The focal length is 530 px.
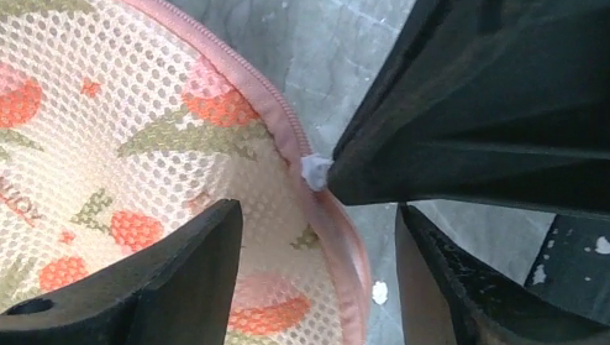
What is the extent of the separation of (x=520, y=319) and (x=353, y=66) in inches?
7.35

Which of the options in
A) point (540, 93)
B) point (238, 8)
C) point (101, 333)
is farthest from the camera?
point (238, 8)

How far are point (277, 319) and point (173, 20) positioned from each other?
9.2 centimetres

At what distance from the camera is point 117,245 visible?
0.166m

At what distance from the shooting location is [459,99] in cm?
10.3

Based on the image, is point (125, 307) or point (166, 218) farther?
point (166, 218)

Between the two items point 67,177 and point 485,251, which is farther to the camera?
point 485,251

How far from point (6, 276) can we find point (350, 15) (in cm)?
16.9

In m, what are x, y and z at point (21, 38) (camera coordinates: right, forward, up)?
(-0.076, 0.146, 0.036)

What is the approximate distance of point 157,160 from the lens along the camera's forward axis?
0.486 feet

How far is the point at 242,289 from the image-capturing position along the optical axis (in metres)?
0.162

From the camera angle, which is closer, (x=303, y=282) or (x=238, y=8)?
(x=303, y=282)

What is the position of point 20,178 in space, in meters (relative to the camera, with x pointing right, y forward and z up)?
(-0.086, 0.166, -0.002)

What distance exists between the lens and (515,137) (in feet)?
0.346

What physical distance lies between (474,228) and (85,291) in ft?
0.706

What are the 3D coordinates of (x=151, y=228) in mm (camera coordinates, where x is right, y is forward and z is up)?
(-44, 157, -16)

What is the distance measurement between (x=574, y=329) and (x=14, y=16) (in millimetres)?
149

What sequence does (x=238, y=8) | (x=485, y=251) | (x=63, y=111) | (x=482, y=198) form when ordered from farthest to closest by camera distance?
(x=485, y=251), (x=238, y=8), (x=63, y=111), (x=482, y=198)

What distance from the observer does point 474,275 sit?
92 millimetres

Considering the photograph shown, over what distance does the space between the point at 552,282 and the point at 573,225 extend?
1.27 inches

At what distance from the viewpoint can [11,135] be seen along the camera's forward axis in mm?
160

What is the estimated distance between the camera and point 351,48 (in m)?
0.243

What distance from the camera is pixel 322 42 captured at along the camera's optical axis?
0.240 metres
